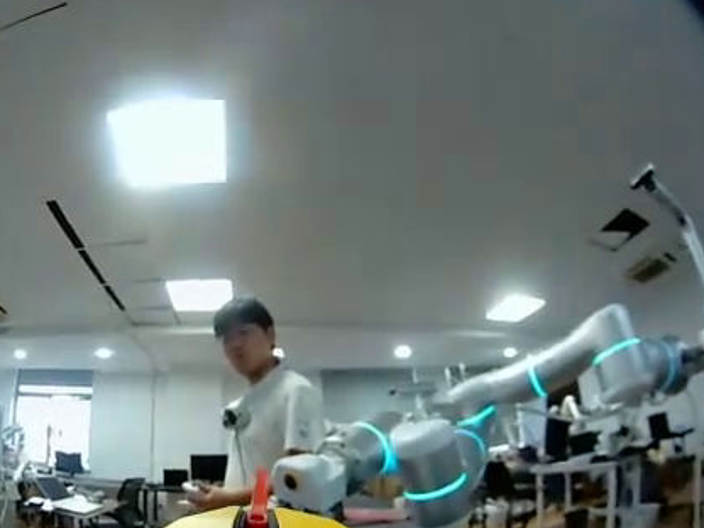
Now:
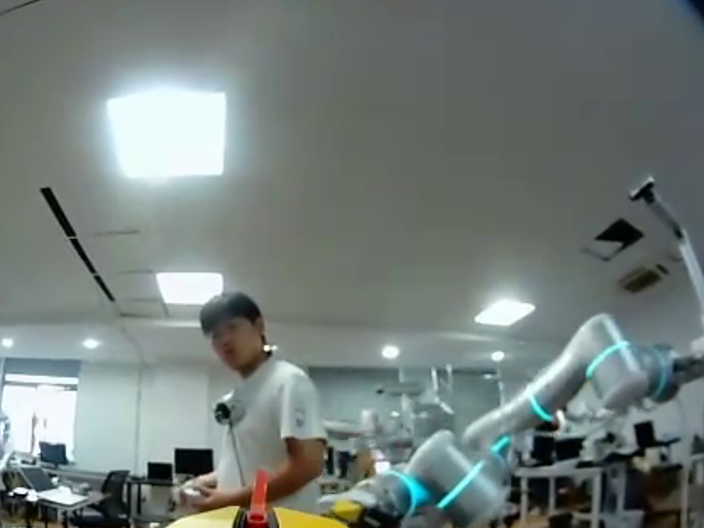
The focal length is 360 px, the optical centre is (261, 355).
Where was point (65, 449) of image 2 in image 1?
[80, 458]
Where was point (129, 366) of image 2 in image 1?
[142, 374]
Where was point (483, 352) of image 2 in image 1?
[495, 349]
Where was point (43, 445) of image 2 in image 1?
[58, 455]
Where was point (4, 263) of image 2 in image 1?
[13, 276]
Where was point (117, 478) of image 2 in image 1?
[133, 485]
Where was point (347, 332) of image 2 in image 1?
[359, 333]
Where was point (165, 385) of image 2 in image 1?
[178, 391]
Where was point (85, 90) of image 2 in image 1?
[85, 103]
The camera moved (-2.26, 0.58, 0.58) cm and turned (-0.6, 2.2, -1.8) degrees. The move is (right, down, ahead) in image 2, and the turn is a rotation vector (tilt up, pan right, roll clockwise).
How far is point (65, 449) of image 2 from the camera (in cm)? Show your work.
In image 1: (80, 458)
Lens distortion: too large to triangulate
Depth ≈ 465.5 cm
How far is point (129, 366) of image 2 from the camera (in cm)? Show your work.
In image 1: (142, 374)
Lens distortion: too large to triangulate
Depth ≈ 508.2 cm
